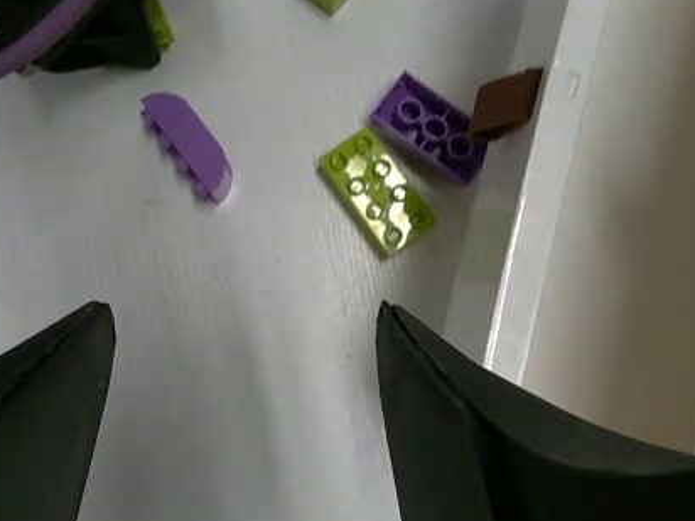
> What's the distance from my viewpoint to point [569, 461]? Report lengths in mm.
69 mm
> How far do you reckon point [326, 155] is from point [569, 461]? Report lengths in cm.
29.6 cm
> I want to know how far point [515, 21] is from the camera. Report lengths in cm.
38.6 cm
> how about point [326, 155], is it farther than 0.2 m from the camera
yes
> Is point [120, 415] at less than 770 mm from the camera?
yes
